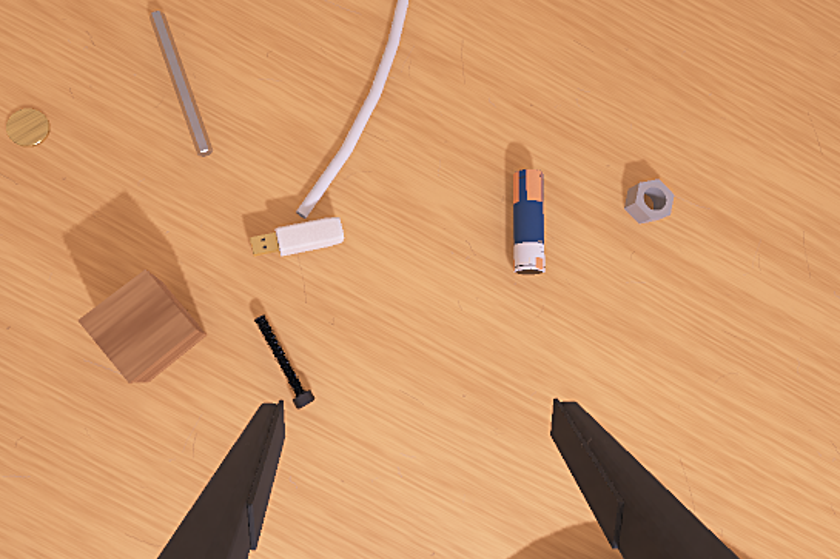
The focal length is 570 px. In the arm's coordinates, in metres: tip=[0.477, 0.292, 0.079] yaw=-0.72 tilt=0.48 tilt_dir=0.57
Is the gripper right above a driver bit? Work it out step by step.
Driver bit: pixel (181, 83)
Where the gripper would land: (353, 396)
Error right in the picture ≈ -0.082 m
Error up in the picture ≈ 0.145 m
Picture right, in the arm's axes = (cos(yaw), sin(yaw)) = (cos(-0.72), sin(-0.72)) = (0.752, -0.659)
Picture up, in the arm's axes = (-sin(yaw), cos(yaw)) = (0.659, 0.752)
Move = error right * picture right + error up * picture up = -0.082 * (0.752, -0.659) + 0.145 * (0.659, 0.752) = (0.034, 0.163) m
Target = tip + move = (0.477, 0.292) + (0.034, 0.163) = (0.511, 0.455) m
Distance to move = sqrt(0.034^2 + 0.163^2) = 0.167 m
Lined up (within 0.02 m)? 0.167 >= 0.02, so no
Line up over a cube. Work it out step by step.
Cube: pixel (142, 328)
Where the gripper would land: (353, 396)
Error right in the picture ≈ -0.087 m
Error up in the picture ≈ 0.028 m
Picture right, in the arm's axes = (cos(yaw), sin(yaw)) = (cos(-0.72), sin(-0.72)) = (0.752, -0.659)
Picture up, in the arm's axes = (-sin(yaw), cos(yaw)) = (0.659, 0.752)
Move = error right * picture right + error up * picture up = -0.087 * (0.752, -0.659) + 0.028 * (0.659, 0.752) = (-0.047, 0.078) m
Target = tip + move = (0.477, 0.292) + (-0.047, 0.078) = (0.430, 0.370) m
Distance to move = sqrt((-0.047)^2 + 0.078^2) = 0.091 m
Lined up before moving (within 0.02 m)? 0.091 >= 0.02, so no
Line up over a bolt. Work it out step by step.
Bolt: pixel (284, 364)
Where the gripper would land: (353, 396)
Error right in the picture ≈ -0.031 m
Error up in the picture ≈ 0.014 m
Picture right, in the arm's axes = (cos(yaw), sin(yaw)) = (cos(-0.72), sin(-0.72)) = (0.752, -0.659)
Picture up, in the arm's axes = (-sin(yaw), cos(yaw)) = (0.659, 0.752)
Move = error right * picture right + error up * picture up = -0.031 * (0.752, -0.659) + 0.014 * (0.659, 0.752) = (-0.014, 0.031) m
Target = tip + move = (0.477, 0.292) + (-0.014, 0.031) = (0.463, 0.323) m
Distance to move = sqrt((-0.014)^2 + 0.031^2) = 0.034 m
Lined up before moving (within 0.02 m)? 0.034 >= 0.02, so no
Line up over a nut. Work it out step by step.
Nut: pixel (657, 196)
Where the gripper would land: (353, 396)
Error right in the picture ≈ 0.157 m
Error up in the picture ≈ 0.098 m
Picture right, in the arm's axes = (cos(yaw), sin(yaw)) = (cos(-0.72), sin(-0.72)) = (0.752, -0.659)
Picture up, in the arm's axes = (-sin(yaw), cos(yaw)) = (0.659, 0.752)
Move = error right * picture right + error up * picture up = 0.157 * (0.752, -0.659) + 0.098 * (0.659, 0.752) = (0.183, -0.030) m
Target = tip + move = (0.477, 0.292) + (0.183, -0.030) = (0.660, 0.262) m
Distance to move = sqrt(0.183^2 + (-0.030)^2) = 0.185 m
Lined up before moving (within 0.02 m)? 0.185 >= 0.02, so no
